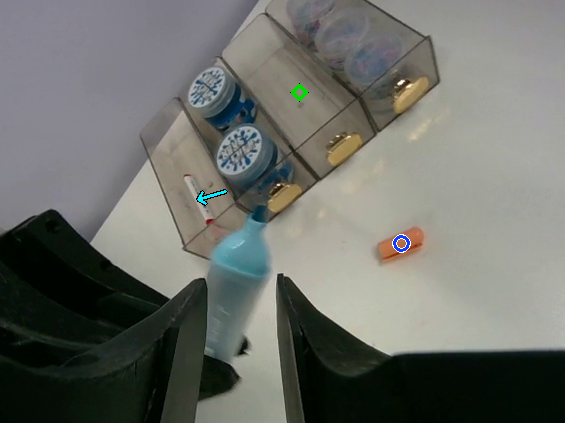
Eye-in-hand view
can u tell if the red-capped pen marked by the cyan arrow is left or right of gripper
Left

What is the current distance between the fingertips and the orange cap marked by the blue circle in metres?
0.236 m

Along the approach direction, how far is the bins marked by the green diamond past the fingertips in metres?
0.374 m

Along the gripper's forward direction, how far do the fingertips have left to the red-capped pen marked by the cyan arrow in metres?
0.293 m

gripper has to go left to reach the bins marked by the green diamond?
No

